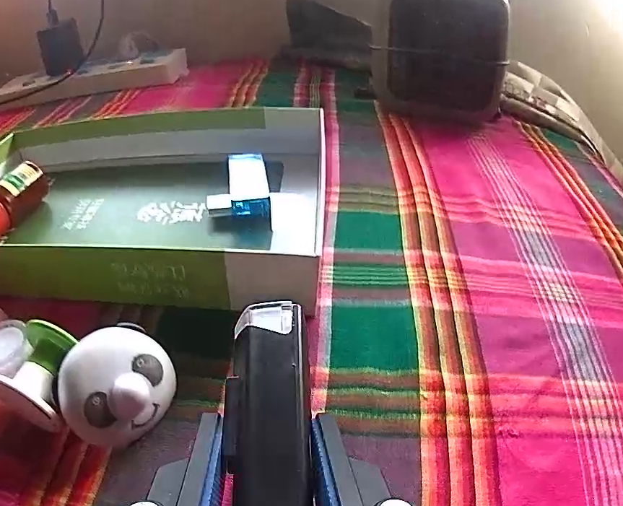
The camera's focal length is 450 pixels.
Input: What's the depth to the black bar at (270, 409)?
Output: Approx. 10.4 cm.
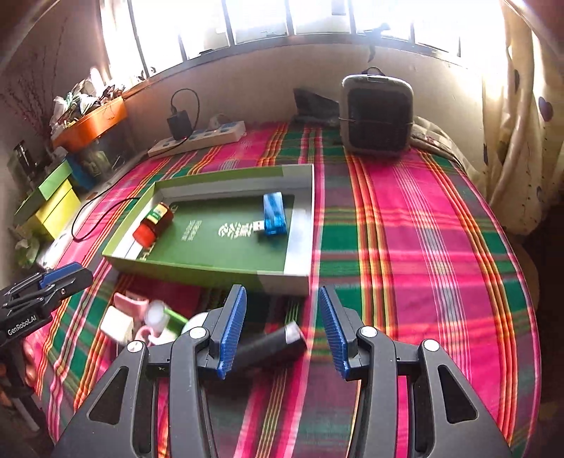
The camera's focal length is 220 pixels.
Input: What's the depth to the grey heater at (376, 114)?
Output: Approx. 25.7 cm.
